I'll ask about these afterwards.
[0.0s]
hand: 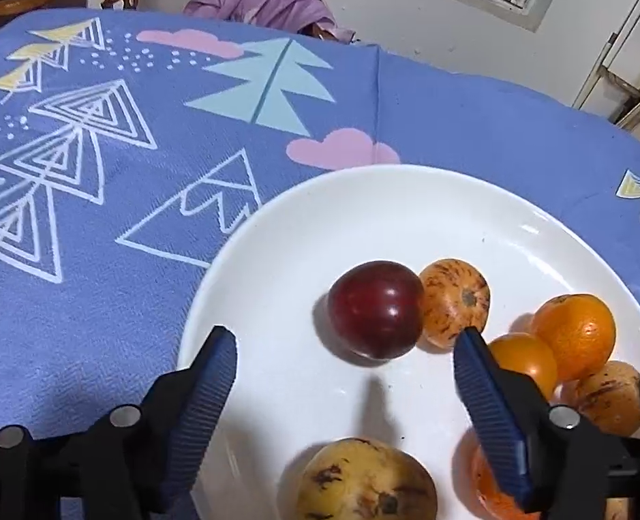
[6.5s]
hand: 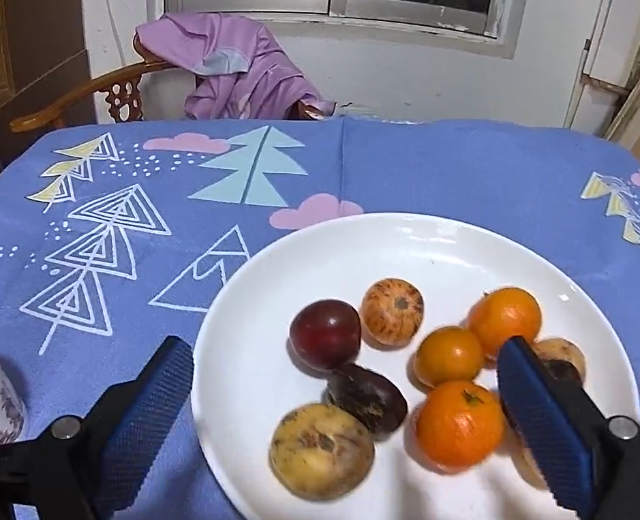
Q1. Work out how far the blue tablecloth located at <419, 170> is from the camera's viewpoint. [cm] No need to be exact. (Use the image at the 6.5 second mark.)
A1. Close to 41 centimeters.

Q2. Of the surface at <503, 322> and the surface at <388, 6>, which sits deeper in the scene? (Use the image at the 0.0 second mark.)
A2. The surface at <388, 6> is further away.

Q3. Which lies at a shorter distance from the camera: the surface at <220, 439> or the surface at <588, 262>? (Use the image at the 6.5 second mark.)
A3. the surface at <220, 439>

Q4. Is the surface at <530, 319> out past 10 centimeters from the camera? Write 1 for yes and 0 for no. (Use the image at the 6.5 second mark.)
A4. 1

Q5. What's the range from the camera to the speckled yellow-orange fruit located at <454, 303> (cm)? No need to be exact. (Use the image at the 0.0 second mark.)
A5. I'd say 17 centimeters.

